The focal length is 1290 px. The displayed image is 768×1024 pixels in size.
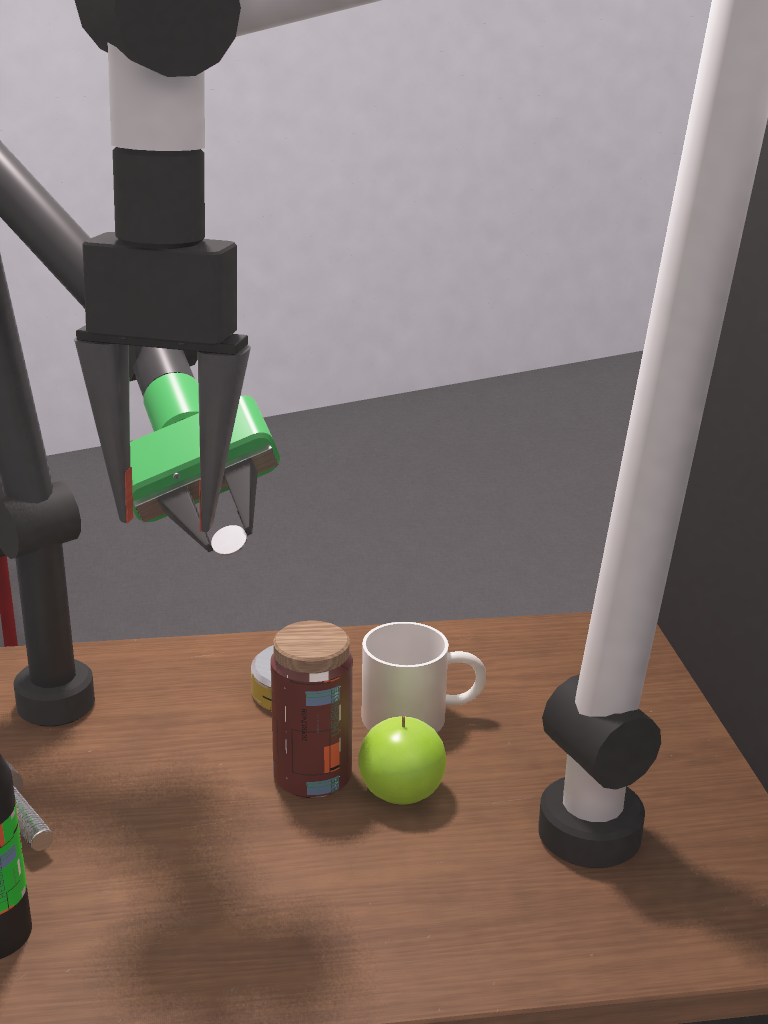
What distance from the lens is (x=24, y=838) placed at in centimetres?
102.5

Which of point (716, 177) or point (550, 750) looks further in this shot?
point (550, 750)

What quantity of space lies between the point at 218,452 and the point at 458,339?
3.571 metres

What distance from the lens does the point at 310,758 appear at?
42.35 inches

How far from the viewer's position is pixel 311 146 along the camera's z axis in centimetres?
372.2

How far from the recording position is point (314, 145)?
12.223 feet

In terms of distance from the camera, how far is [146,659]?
129.4 centimetres

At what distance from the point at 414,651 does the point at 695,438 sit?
41.0cm

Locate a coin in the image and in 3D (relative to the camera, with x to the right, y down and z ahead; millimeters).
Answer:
[229,540], at (-105, 19, 878)

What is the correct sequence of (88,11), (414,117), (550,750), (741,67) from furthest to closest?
(414,117) > (550,750) > (741,67) > (88,11)

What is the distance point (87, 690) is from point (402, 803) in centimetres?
32.3

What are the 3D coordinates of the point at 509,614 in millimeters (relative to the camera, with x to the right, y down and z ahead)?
(286, 234, 2936)

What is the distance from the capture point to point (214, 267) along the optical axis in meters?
0.678

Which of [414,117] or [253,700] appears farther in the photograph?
[414,117]

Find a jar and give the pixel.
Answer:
(312, 708)

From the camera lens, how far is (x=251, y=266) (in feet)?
12.402

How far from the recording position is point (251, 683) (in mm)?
1231

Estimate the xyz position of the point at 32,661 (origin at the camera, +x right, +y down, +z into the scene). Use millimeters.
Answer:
(-321, 136, 1174)

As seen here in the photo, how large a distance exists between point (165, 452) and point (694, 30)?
12.514ft
